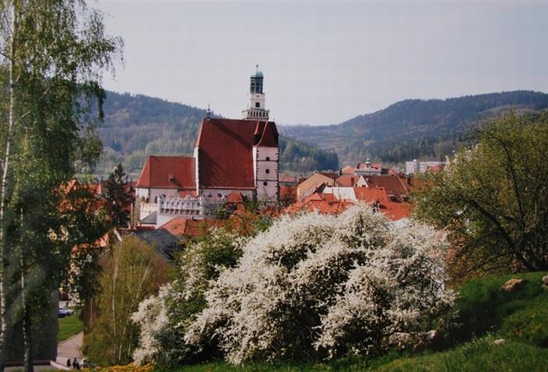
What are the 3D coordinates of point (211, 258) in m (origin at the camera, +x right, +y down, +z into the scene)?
(-1.84, 2.14, 20.39)

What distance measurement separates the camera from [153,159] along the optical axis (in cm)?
7444

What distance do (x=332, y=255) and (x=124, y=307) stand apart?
1393cm

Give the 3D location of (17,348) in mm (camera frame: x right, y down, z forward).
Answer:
(-9549, 6040, 25891)

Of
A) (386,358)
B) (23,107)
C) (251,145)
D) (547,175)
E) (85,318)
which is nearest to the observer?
(386,358)

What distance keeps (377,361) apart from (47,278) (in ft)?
25.1

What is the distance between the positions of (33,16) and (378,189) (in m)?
58.5

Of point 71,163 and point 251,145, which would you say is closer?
point 71,163

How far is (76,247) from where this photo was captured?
1669cm

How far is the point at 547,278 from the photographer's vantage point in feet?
47.5

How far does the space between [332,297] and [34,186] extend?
700 centimetres

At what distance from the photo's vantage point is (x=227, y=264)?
20375mm

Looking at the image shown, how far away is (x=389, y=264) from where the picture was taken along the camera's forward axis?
47.2 ft

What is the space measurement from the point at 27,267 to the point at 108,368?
18.3ft

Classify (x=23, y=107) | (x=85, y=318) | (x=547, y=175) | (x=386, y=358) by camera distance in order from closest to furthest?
(x=386, y=358) < (x=23, y=107) < (x=547, y=175) < (x=85, y=318)

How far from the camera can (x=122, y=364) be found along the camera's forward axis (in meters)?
25.4

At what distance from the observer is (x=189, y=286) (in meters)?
20.2

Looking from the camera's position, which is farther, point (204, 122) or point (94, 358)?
point (204, 122)

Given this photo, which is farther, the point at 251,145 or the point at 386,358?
the point at 251,145

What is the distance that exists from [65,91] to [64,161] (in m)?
1.66

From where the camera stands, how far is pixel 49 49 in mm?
16344

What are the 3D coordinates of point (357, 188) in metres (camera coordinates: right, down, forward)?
(9.48, 0.25, 78.69)

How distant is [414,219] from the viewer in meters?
19.4
